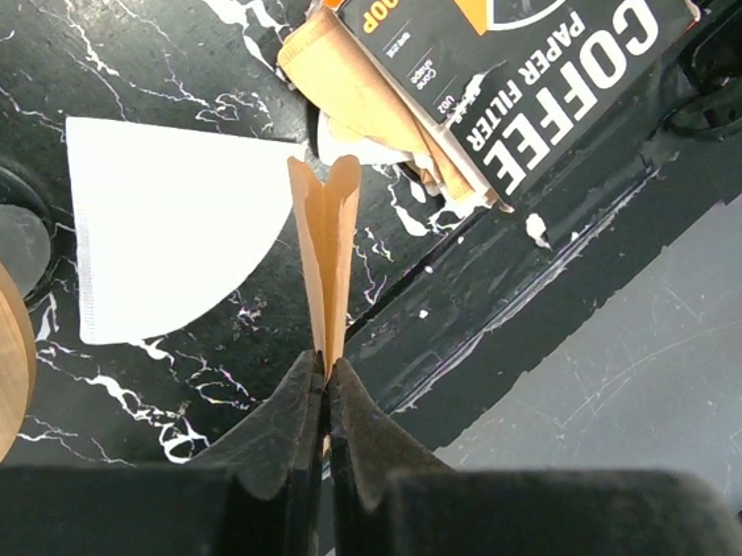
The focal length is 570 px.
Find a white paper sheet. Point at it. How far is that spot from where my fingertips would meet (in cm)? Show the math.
Where the fingertips would meet: pixel (324, 362), depth ≈ 14.9 cm
White paper sheet: pixel (182, 202), depth ≈ 30.3 cm
Ahead = object depth - fingertip depth = 30.3 - 14.9 = 15.4 cm
Right of the fingertips ≈ -7.8 cm
Down from the fingertips ≈ -6.6 cm
Total distance = sqrt(ahead^2 + right^2 + down^2) = sqrt(15.4^2 + (-7.8)^2 + (-6.6)^2) = 18.5 cm
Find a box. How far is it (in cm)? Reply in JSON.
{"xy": [509, 50], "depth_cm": 26.1}
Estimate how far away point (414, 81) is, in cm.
25.3
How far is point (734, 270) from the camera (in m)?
0.420
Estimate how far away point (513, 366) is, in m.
0.400
